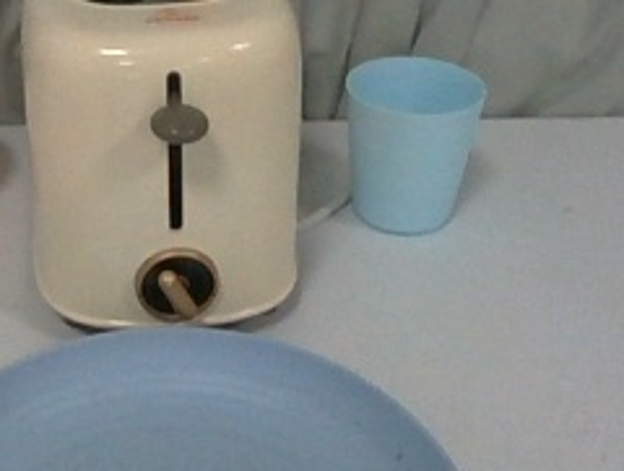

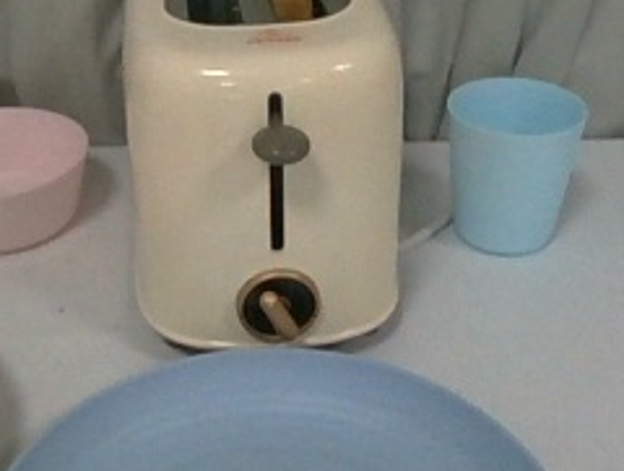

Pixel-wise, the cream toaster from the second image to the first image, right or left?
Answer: left
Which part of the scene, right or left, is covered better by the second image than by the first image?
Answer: left
